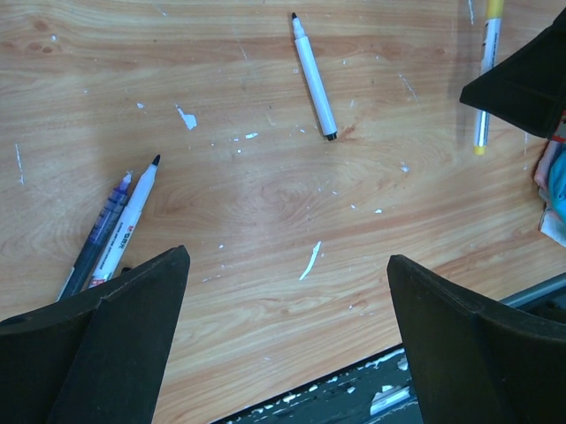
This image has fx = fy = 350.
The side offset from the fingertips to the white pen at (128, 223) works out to 9.5 cm to the left.
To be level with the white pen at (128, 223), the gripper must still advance 4.4 cm.
